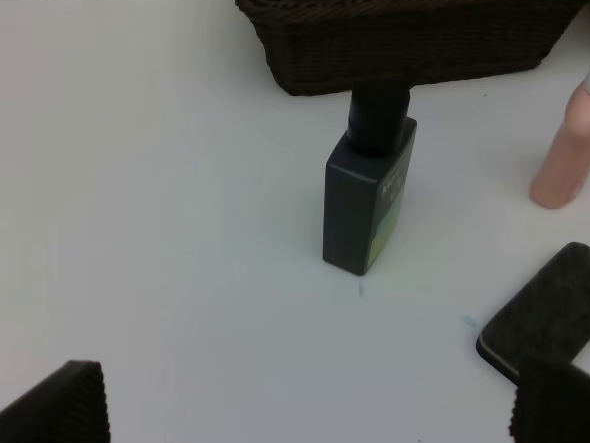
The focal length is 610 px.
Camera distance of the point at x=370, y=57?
50.8 centimeters

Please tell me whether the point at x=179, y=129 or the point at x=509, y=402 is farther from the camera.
the point at x=179, y=129

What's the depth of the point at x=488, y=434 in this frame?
36.2 centimeters

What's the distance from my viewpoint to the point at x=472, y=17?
48.8 centimeters

